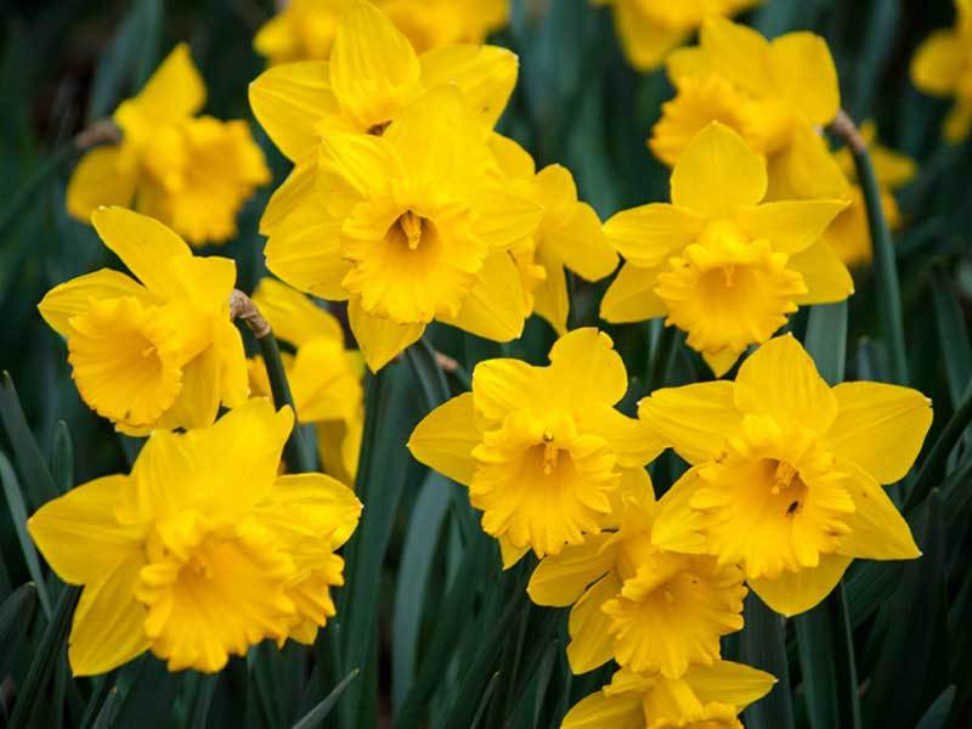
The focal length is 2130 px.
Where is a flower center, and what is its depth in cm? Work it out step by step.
Location: (729, 290)
Opposite edges: (657, 294), (804, 284)
Span in pixels = √((804 − 657)² + (294 − 284)²) = 147 px
Physical span ≈ 4.4 cm
Distance = focal length × physical span / span in pixels = 2130 × 4.4 / 147 = 63.8 cm
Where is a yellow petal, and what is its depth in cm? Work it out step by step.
Location: (108, 621)
Opposite edges: (88, 674), (136, 553)
Span in pixels = √((136 − 88)² + (674 − 553)²) = 130 px
Physical span ≈ 3.5 cm
Distance = focal length × physical span / span in pixels = 2130 × 3.5 / 130 = 57.3 cm
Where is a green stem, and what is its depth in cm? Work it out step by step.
Location: (880, 248)
Opposite edges: (843, 112), (906, 382)
Span in pixels = √((906 − 843)² + (382 − 112)²) = 277 px
Physical span ≈ 9.6 cm
Distance = focal length × physical span / span in pixels = 2130 × 9.6 / 277 = 73.8 cm
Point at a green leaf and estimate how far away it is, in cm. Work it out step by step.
Location: (416, 580)
Opposite edges: (394, 704), (435, 473)
Span in pixels = √((435 − 394)² + (704 − 473)²) = 235 px
Physical span ≈ 8.1 cm
Distance = focal length × physical span / span in pixels = 2130 × 8.1 / 235 = 73.4 cm
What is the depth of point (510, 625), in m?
0.609
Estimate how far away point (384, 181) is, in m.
0.602
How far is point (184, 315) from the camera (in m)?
0.597
